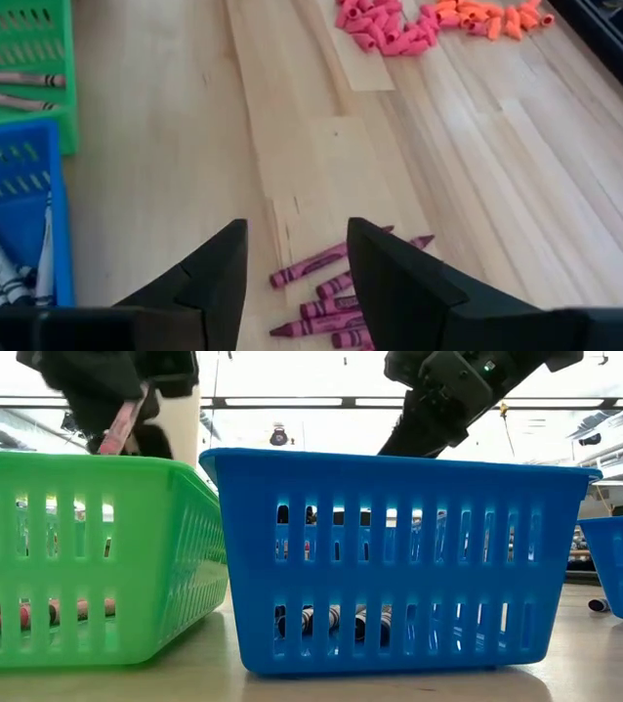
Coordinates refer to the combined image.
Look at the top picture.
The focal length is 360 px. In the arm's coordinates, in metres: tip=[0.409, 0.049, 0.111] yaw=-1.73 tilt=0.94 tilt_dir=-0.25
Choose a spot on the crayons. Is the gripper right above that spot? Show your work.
Crayons: at (1, 77)
Going straight down, the gripper lands at: (263, 312)
Offset right in the picture ~ -0.195 m
Offset up in the picture ~ 0.155 m
Picture right, in the arm's axes = (cos(yaw), sin(yaw)) = (cos(-1.73), sin(-1.73)) = (-0.159, -0.987)
Picture up, in the arm's axes = (-sin(yaw), cos(yaw)) = (0.987, -0.159)
Move = offset right * picture right + offset up * picture up = -0.195 * (-0.159, -0.987) + 0.155 * (0.987, -0.159) = (0.184, 0.168) m
Target = tip + move = (0.409, 0.049) + (0.184, 0.168) = (0.593, 0.217) m
Distance to move = sqrt(0.184**2 + 0.168**2) = 0.249 m
Lined up (within 0.02 m)? 0.249 >= 0.02, so no
